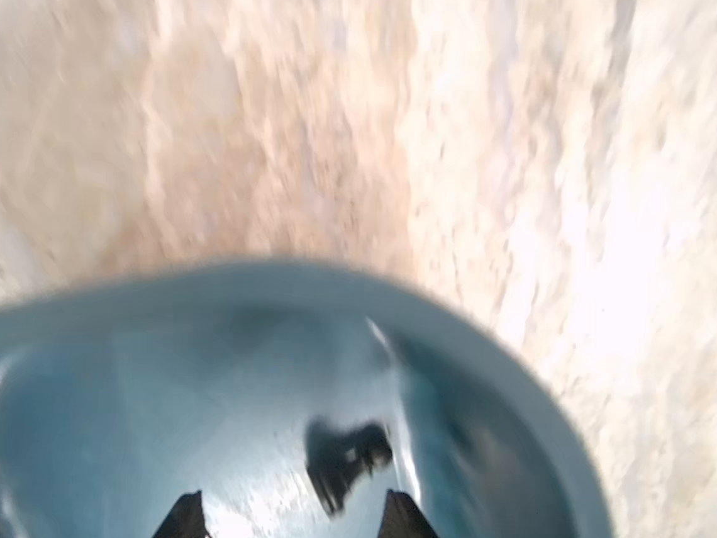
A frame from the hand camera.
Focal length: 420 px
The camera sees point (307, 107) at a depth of 111 mm.
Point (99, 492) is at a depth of 122 mm.
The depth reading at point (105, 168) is 108 mm.
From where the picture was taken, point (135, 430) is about 119 mm away.
